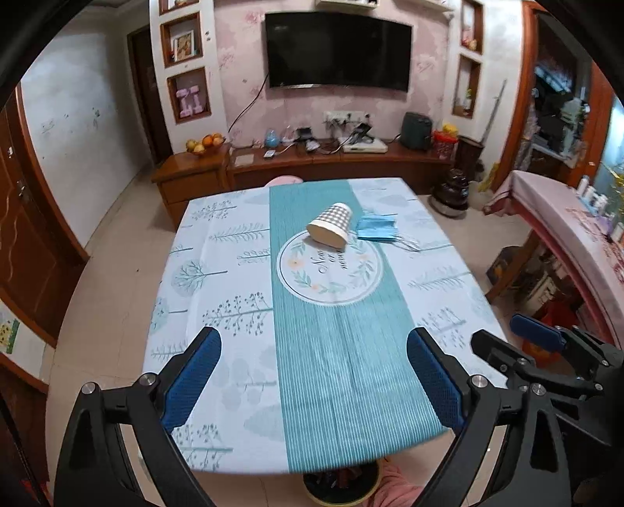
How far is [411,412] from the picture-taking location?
10.74 inches

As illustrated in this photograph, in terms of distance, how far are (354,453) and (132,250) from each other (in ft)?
6.32

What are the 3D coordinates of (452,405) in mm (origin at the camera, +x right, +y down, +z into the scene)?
(49, 49, 62)

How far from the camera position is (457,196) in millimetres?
1529

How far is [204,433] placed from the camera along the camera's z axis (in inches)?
9.95

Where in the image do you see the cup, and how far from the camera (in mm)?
[330, 224], 466 mm

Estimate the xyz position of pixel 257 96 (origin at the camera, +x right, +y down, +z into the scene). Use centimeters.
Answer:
(-38.5, -121.4, 140.1)

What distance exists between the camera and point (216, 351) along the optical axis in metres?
0.10

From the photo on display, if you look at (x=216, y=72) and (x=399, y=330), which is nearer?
(x=399, y=330)

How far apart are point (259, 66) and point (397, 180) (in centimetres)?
139.3

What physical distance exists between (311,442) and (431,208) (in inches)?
73.72

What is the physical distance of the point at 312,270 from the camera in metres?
0.45

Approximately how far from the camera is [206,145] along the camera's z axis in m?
1.29

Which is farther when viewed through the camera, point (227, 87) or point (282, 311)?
point (227, 87)

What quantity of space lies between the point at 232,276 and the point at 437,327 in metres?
0.39

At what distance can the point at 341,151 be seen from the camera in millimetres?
1558

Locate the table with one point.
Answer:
[218, 273]

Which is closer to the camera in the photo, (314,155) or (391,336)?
(391,336)

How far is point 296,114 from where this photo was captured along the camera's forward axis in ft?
5.11
